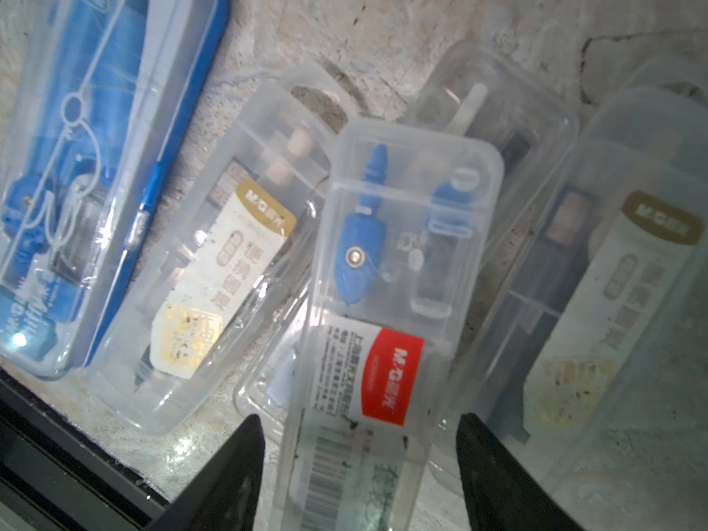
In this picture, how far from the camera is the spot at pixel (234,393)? 12.8cm or so.
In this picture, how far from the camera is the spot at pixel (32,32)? 11.4cm or so.
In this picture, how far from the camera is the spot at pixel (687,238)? 8.7cm or so.
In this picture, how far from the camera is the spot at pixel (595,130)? 10.0cm or so.
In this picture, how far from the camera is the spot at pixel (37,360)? 11.9cm or so.
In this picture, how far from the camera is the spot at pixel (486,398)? 10.5cm or so.
